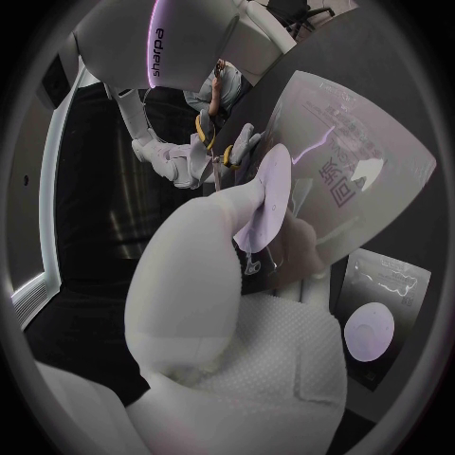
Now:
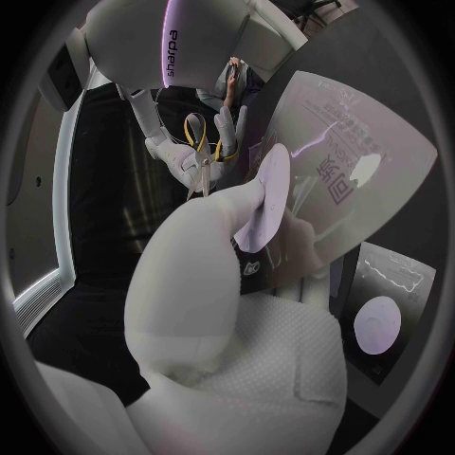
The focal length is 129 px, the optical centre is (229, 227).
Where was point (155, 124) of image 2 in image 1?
[142, 125]
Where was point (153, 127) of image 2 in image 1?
[139, 128]
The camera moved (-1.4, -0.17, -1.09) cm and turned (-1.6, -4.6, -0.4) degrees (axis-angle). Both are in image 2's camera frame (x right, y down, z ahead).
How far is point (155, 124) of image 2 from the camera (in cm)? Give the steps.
Same point in image 1: (142, 125)
Lens distortion: too large to triangulate
Estimated depth ≈ 36.7 cm
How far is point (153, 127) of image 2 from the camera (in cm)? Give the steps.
Same point in image 1: (139, 128)
Lens distortion: too large to triangulate
Estimated depth ≈ 36.5 cm
